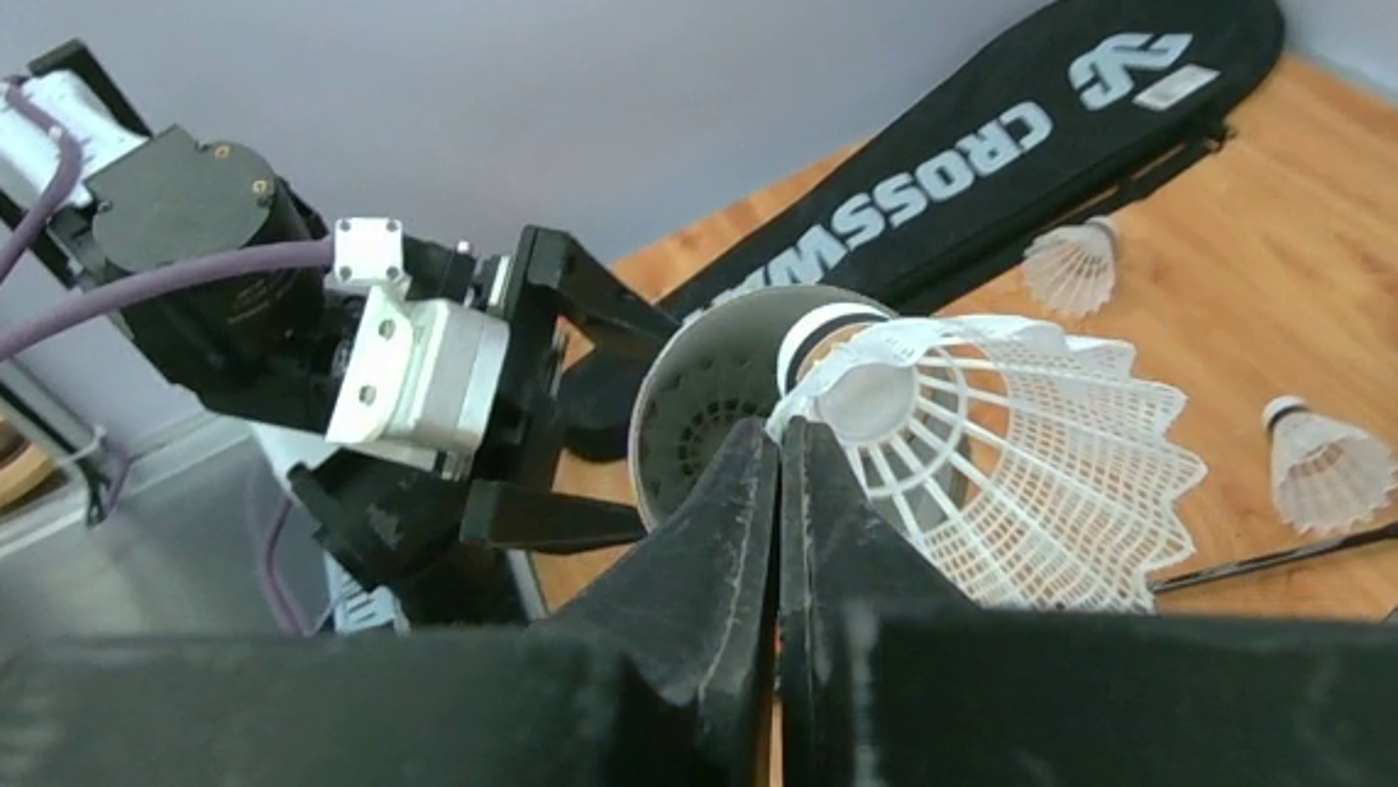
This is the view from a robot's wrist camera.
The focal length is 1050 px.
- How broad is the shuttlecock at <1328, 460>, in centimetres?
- approx. 6.1cm
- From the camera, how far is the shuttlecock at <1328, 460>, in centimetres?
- approx. 54.6cm
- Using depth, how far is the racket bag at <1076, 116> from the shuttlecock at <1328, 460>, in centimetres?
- approx. 39.7cm
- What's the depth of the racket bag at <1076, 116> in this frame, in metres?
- approx. 0.859m
